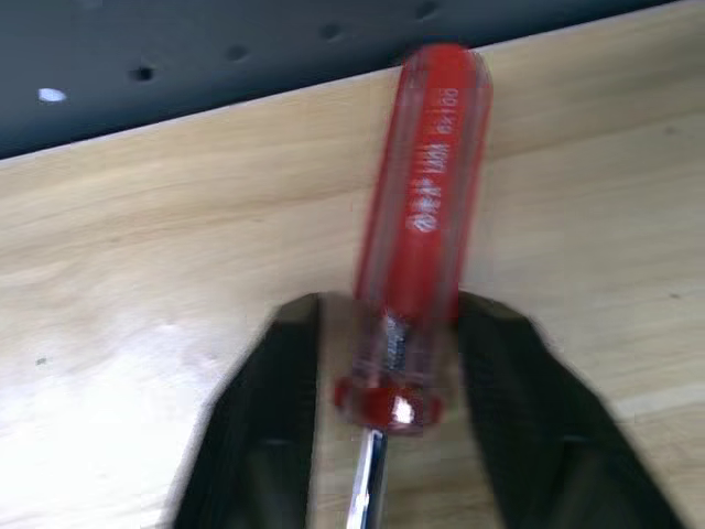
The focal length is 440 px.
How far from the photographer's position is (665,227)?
0.104m

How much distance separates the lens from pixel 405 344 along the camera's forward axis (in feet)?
0.309

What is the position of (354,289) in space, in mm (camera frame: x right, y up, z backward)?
(0, -5, -102)

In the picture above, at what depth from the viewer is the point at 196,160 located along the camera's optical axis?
0.113m

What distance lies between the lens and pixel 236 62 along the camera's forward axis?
0.360 ft

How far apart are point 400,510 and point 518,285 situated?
2.18 inches

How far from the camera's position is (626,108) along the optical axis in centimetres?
10.9

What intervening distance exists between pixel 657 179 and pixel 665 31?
0.040 meters

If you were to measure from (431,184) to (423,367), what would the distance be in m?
0.039

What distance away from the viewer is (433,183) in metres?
0.093

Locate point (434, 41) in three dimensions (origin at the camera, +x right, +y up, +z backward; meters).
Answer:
(0.022, 0.059, -0.113)

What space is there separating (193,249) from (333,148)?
44 mm

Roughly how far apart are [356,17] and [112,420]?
0.113m

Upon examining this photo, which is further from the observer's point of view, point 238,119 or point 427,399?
point 238,119

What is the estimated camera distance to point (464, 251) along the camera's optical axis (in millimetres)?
100

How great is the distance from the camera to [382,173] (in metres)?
0.102

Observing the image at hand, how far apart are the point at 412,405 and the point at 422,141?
56 mm

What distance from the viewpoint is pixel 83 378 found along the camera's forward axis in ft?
0.347

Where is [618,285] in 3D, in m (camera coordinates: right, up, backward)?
(0.063, -0.005, -0.102)
